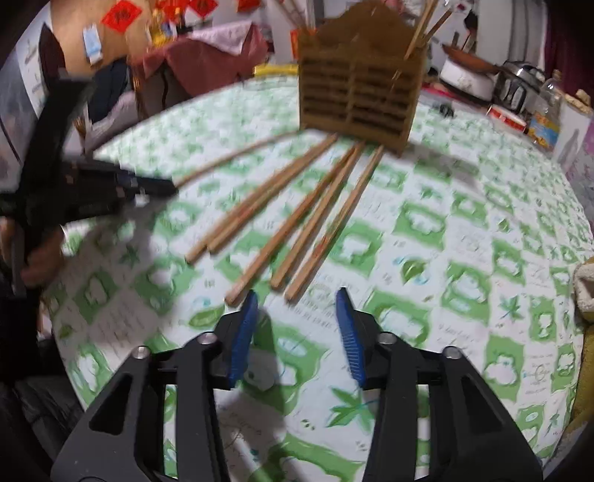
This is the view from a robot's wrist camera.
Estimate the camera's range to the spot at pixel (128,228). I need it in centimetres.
Around 17.1 centimetres.
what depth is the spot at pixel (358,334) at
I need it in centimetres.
Around 7.8 centimetres.
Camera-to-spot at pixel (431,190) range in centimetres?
Around 19.3 centimetres.
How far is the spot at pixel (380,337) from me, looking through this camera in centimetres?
Around 7.3 centimetres.
